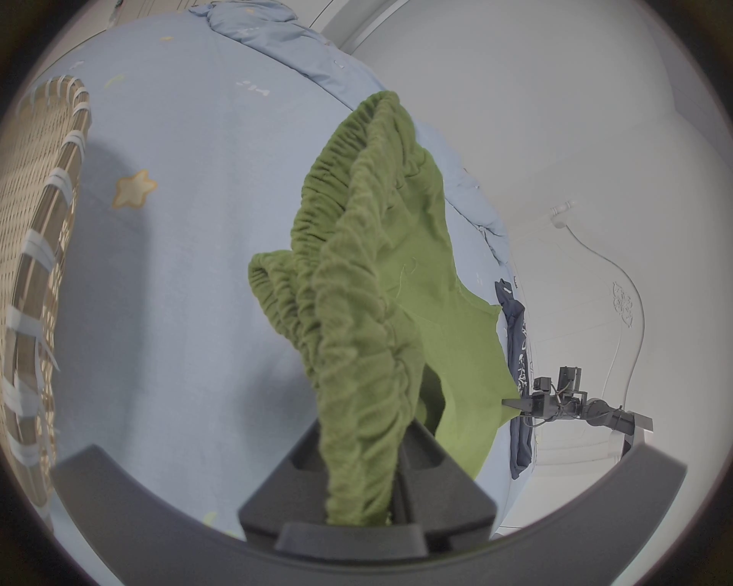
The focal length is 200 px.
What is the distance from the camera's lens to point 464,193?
55.4 cm

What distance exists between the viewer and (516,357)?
0.500m

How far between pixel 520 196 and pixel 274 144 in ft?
5.714

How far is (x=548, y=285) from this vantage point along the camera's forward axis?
0.842 m

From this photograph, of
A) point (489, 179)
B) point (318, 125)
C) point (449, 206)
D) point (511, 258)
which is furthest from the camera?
point (489, 179)

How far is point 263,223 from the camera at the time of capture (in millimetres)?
143

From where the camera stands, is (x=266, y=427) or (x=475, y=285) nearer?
(x=266, y=427)

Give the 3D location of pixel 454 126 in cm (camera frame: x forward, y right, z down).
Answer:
(104.8, 61.1, -116.0)

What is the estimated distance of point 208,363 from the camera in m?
0.093

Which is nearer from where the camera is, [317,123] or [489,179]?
[317,123]

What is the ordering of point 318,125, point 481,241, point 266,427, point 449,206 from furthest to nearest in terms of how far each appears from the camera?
point 481,241 → point 449,206 → point 318,125 → point 266,427

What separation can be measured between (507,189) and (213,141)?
200.5 cm

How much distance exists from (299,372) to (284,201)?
0.145 metres

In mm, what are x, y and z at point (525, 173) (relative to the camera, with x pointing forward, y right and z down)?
(1195, 1320, -994)

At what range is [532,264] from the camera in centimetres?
95.8

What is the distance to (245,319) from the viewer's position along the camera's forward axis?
11.6cm

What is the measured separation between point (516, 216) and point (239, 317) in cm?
166.7

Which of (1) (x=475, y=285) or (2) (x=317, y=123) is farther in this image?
(1) (x=475, y=285)

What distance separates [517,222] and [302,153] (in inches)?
59.62

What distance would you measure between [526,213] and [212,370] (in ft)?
5.554

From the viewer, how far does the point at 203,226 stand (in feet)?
0.361

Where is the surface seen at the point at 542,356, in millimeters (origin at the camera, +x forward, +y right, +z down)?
(749, 874, 314)

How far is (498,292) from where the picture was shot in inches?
23.44
